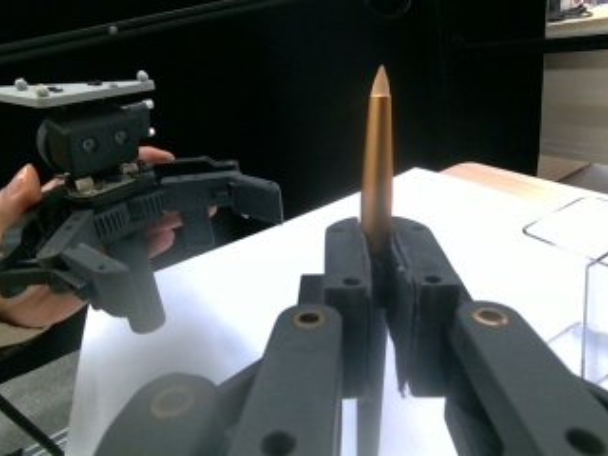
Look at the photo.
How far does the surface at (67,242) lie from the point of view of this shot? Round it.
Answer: 20 centimeters
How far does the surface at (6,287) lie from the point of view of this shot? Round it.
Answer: 19 centimeters
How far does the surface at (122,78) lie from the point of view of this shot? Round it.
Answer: 112 centimeters
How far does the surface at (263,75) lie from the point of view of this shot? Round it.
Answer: 128 centimeters
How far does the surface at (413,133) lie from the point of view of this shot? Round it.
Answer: 157 centimeters
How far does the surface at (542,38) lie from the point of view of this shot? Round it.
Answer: 107 centimeters
